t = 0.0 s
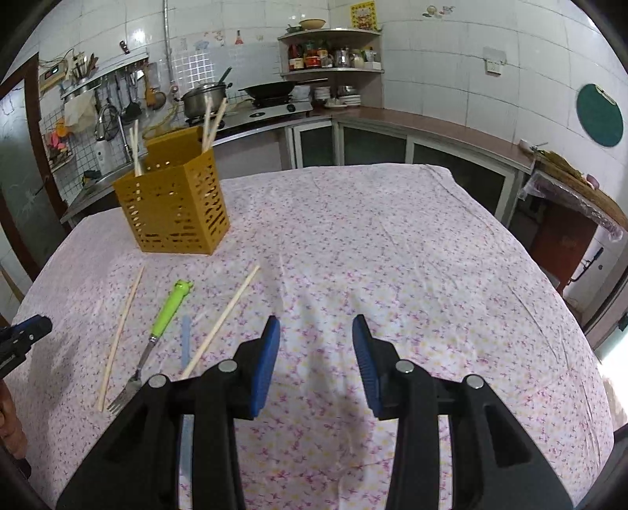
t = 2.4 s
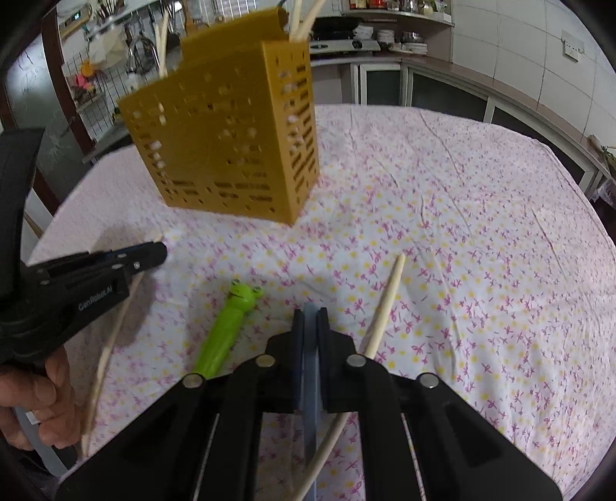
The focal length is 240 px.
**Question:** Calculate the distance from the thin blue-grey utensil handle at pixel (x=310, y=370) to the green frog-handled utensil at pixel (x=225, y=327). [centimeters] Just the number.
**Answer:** 5.5

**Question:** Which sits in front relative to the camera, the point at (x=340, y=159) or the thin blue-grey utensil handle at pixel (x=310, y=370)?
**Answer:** thin blue-grey utensil handle at pixel (x=310, y=370)

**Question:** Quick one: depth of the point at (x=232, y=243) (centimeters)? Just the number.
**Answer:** 17.6

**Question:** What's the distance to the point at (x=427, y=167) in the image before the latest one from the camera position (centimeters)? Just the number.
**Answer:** 50.6

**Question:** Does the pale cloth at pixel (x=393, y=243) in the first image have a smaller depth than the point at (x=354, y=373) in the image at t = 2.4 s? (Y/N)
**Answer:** N.

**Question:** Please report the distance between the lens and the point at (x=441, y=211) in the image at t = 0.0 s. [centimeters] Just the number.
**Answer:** 35.5

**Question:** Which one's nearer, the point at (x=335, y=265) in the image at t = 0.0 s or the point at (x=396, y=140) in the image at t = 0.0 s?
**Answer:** point at (x=335, y=265) in the image at t = 0.0 s

